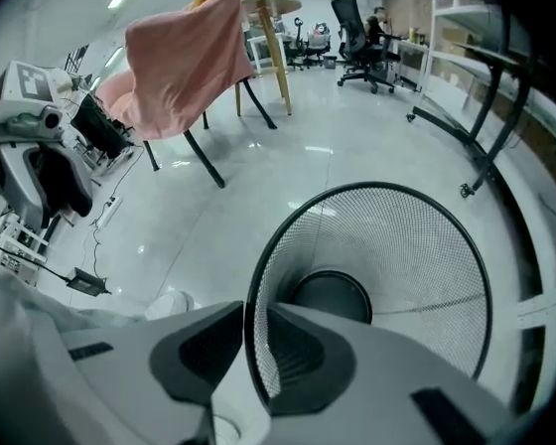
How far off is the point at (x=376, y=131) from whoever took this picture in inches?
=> 28
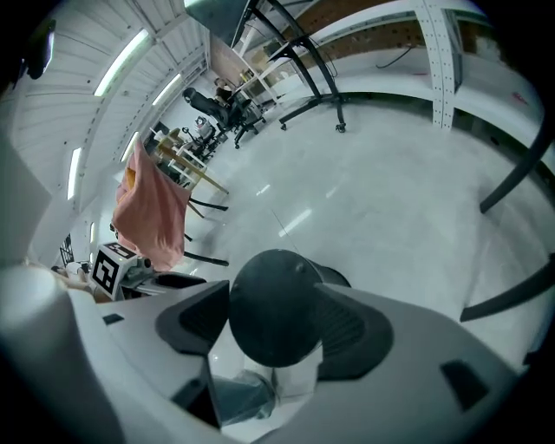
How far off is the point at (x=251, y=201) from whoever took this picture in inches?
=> 34
